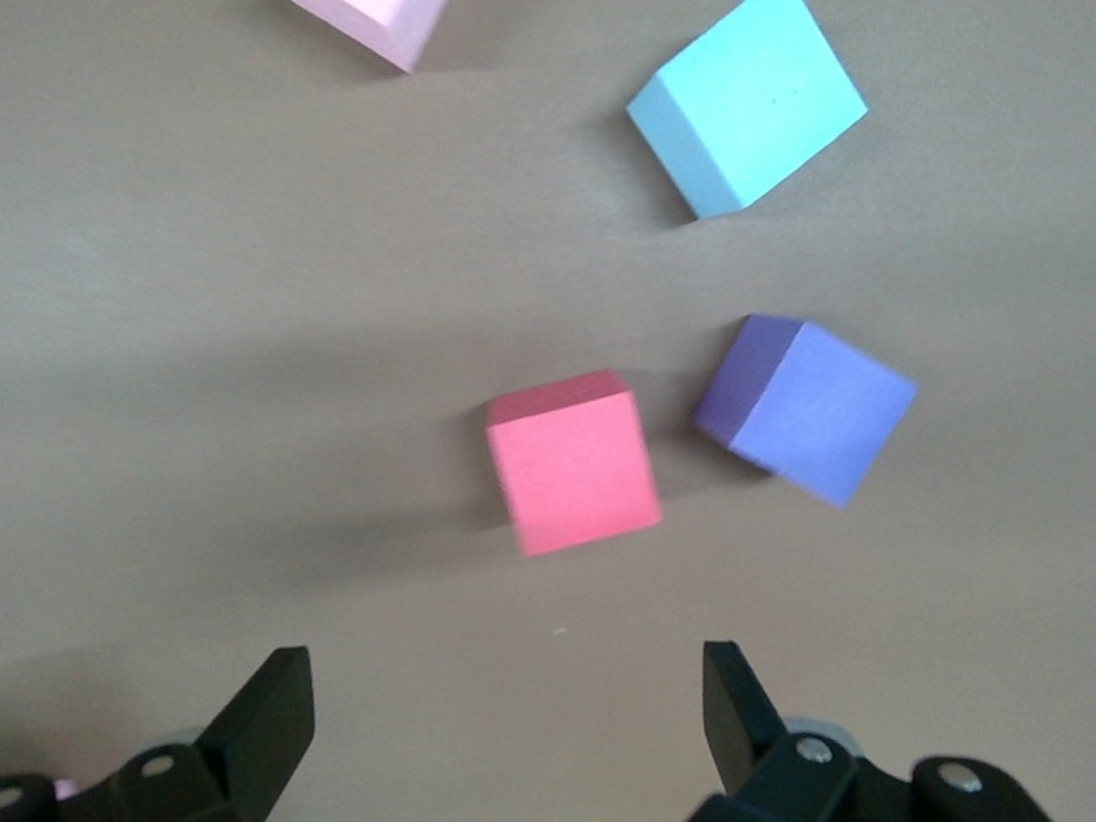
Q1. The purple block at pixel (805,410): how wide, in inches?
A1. 3.2in

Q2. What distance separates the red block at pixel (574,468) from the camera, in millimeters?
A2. 276mm

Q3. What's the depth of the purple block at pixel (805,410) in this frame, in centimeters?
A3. 27.3cm

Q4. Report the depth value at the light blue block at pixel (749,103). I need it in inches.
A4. 9.7in

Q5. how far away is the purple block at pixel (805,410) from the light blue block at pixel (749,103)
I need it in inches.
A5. 4.8in

